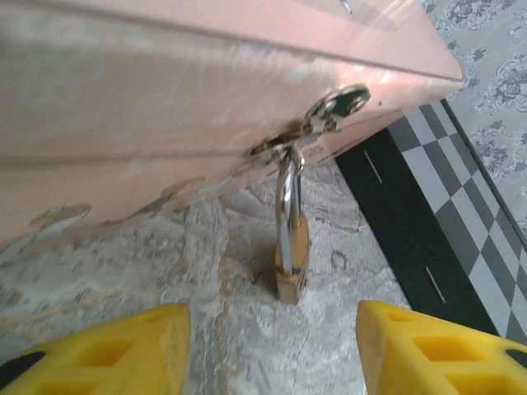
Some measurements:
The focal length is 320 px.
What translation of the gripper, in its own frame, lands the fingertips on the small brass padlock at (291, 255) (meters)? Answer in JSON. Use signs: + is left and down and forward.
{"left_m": -0.007, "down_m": -0.004, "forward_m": 0.025}

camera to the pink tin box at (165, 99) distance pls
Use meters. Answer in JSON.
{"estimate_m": 0.043}

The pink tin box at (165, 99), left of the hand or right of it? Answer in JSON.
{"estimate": "left"}

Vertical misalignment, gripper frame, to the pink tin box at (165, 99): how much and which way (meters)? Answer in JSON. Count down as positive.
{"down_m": -0.065}

